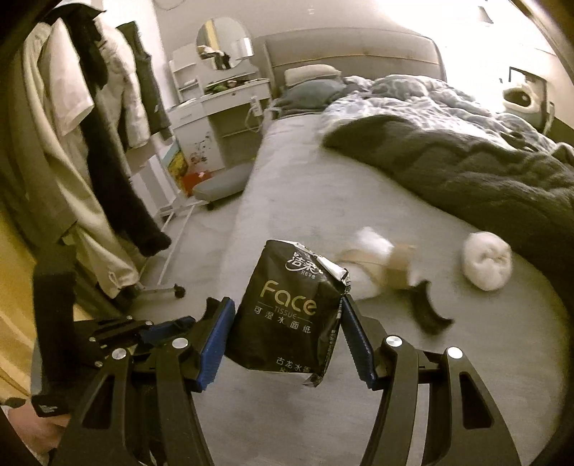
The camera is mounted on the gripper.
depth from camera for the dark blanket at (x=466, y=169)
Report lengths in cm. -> 23.6 cm, roughly.
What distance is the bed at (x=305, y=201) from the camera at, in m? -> Looks like 0.348 m.
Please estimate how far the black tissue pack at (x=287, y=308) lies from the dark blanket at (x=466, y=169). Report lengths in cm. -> My estimate is 33.2 cm.
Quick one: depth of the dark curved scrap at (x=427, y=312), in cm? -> Around 16.2 cm.
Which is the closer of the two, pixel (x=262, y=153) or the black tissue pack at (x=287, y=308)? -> The black tissue pack at (x=287, y=308) is closer.
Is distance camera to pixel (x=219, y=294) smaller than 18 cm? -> Nope
